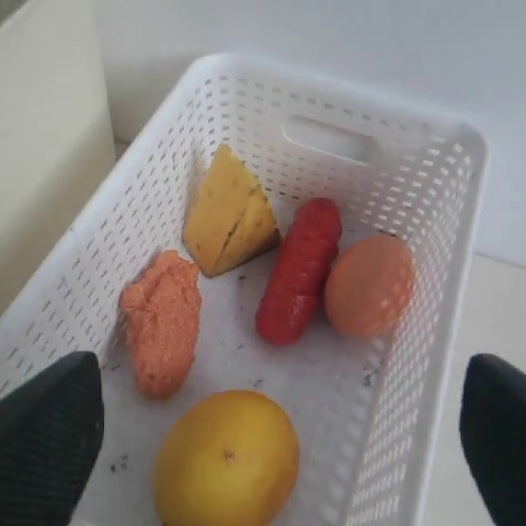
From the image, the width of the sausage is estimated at 2.6 centimeters.
